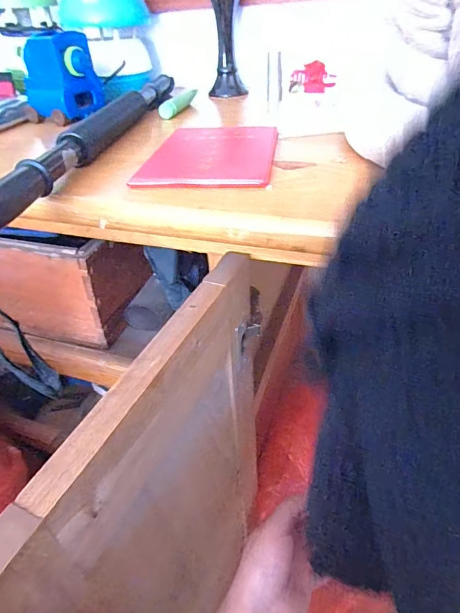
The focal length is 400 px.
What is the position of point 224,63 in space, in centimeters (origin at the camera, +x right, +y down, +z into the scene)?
(-0.9, -38.5, 63.1)

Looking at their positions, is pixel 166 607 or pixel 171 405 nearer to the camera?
pixel 171 405

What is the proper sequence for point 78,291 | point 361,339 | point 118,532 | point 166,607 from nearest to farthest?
point 361,339 → point 118,532 → point 166,607 → point 78,291

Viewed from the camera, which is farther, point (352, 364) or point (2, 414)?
point (2, 414)

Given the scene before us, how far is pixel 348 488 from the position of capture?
0.795 ft

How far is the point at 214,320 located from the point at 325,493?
0.487 feet

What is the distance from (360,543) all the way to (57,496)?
0.179m

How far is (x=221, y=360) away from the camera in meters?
0.369

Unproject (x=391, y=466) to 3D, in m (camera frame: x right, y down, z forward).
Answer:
(0.096, 0.095, 0.237)

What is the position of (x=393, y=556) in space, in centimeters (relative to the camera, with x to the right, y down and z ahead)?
(9.8, 15.0, 23.9)

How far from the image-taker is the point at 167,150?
420mm

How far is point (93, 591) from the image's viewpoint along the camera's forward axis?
0.809ft

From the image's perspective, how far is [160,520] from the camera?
1.062 ft

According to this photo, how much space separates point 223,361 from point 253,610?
0.655ft

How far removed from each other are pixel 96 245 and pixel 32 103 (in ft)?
0.788

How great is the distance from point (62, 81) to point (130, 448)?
498 mm

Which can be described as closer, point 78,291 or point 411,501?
point 411,501

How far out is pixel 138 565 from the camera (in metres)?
0.300

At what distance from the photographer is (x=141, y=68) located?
65.1 centimetres

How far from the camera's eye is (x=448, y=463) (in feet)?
0.753

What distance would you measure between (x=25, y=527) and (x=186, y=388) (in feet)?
0.468

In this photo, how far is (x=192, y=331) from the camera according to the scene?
0.955ft

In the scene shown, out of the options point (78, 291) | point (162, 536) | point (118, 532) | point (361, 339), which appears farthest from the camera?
point (78, 291)
